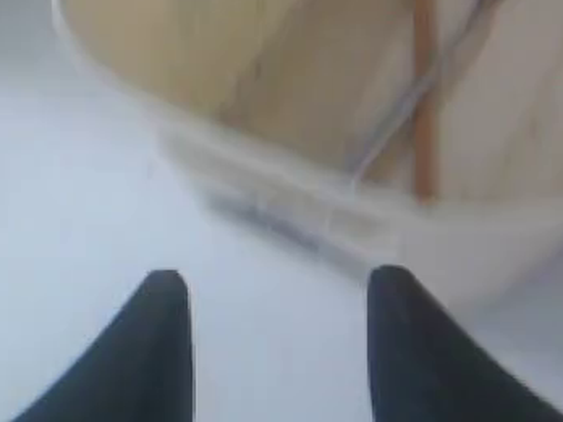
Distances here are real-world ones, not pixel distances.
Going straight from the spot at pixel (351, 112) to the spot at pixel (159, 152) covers 8.9 cm.
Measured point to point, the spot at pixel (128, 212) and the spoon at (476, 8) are 19.1 cm apart.
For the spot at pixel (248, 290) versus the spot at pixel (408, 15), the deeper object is the spot at pixel (408, 15).
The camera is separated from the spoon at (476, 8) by 38.0 cm.
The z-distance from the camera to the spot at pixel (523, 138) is 35.1 cm.
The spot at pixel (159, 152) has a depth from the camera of 35.6 cm.
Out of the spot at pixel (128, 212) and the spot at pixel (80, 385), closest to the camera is the spot at pixel (80, 385).
